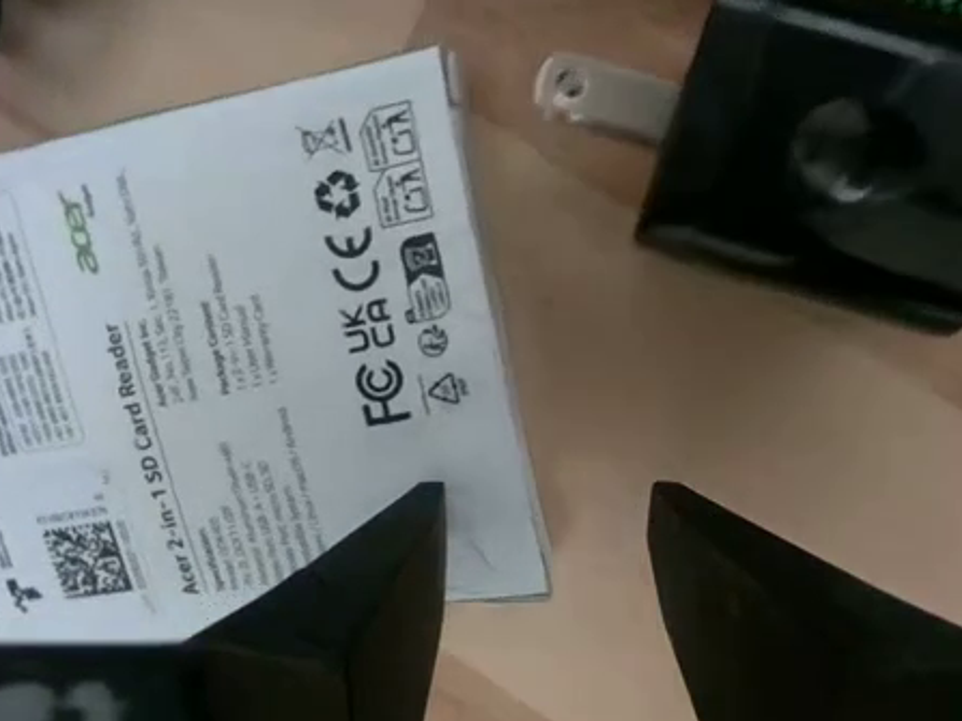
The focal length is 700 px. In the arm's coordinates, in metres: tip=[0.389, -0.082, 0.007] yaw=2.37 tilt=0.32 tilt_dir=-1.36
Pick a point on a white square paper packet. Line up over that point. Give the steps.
White square paper packet: at (164, 369)
Where the gripper would land: (553, 514)
Error right in the image: about -0.058 m
Error up in the image: about 0.023 m
Image right, in the arm's axes = (cos(yaw), sin(yaw)) = (cos(2.37), sin(2.37)) = (-0.717, 0.697)
Image up, in the arm's axes = (-sin(yaw), cos(yaw)) = (-0.697, -0.717)
Move = error right * image right + error up * image up = -0.058 * (-0.717, 0.697) + 0.023 * (-0.697, -0.717) = (0.026, -0.057) m
New position = tip + move = (0.389, -0.082) + (0.026, -0.057) = (0.415, -0.139) m
Distance to move = sqrt(0.026^2 + (-0.057)^2) = 0.063 m
Lined up before the move (within 0.02 m)? 0.063 >= 0.02, so no
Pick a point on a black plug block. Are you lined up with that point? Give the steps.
Black plug block: at (849, 160)
Where the gripper would land: (553, 514)
Error right in the image: about 0.034 m
Error up in the image: about 0.050 m
Image right, in the arm's axes = (cos(yaw), sin(yaw)) = (cos(2.37), sin(2.37)) = (-0.717, 0.697)
Image up, in the arm's axes = (-sin(yaw), cos(yaw)) = (-0.697, -0.717)
Move = error right * image right + error up * image up = 0.034 * (-0.717, 0.697) + 0.050 * (-0.697, -0.717) = (-0.059, -0.012) m
New position = tip + move = (0.389, -0.082) + (-0.059, -0.012) = (0.330, -0.094) m
Distance to move = sqrt((-0.059)^2 + (-0.012)^2) = 0.060 m
Lined up (within 0.02 m)? 0.060 >= 0.02, so no
